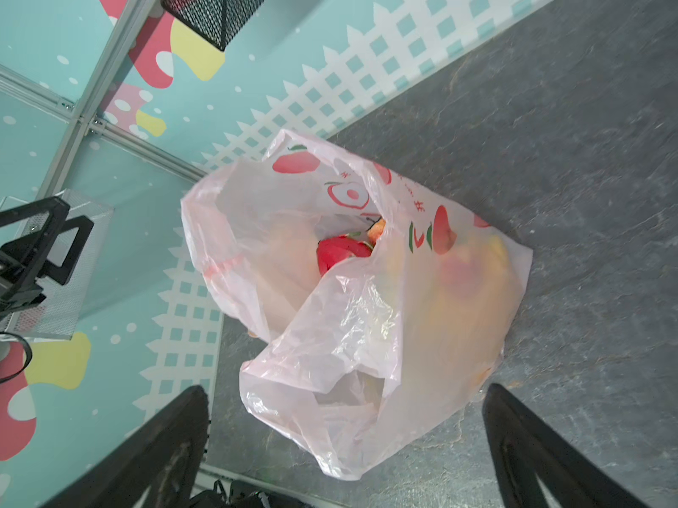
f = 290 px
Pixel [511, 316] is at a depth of 36.3 centimetres.
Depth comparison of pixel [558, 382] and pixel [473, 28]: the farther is pixel [473, 28].
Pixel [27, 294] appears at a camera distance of 27.7 centimetres.
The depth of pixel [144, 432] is 7.2 centimetres.
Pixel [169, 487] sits 7.9 centimetres from the camera.
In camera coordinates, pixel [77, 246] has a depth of 35.6 centimetres.
